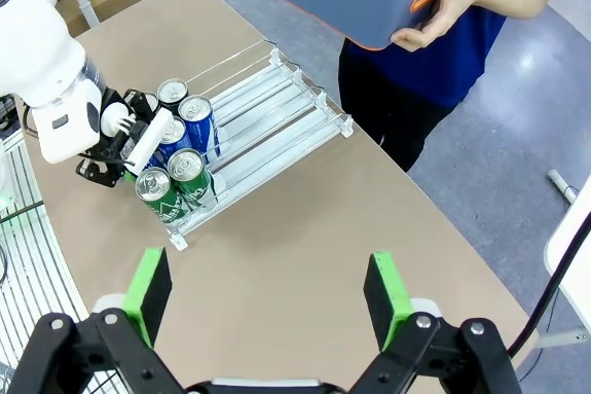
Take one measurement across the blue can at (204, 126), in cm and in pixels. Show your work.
True size ≈ 4.6 cm
Endpoints: (189, 133), (215, 122)
Size in the image = √((215 - 189)² + (133 - 122)²) = 28 px
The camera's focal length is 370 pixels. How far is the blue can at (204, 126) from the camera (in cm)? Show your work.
Distance = focal length · true size / size in the image = 370 · 4.6 / 28 = 60.8 cm
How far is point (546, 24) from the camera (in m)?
2.076
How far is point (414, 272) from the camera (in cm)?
54.3
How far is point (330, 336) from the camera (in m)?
0.507
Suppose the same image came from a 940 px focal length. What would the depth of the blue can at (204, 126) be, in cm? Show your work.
Distance = focal length · true size / size in the image = 940 · 4.6 / 28 = 154.4 cm
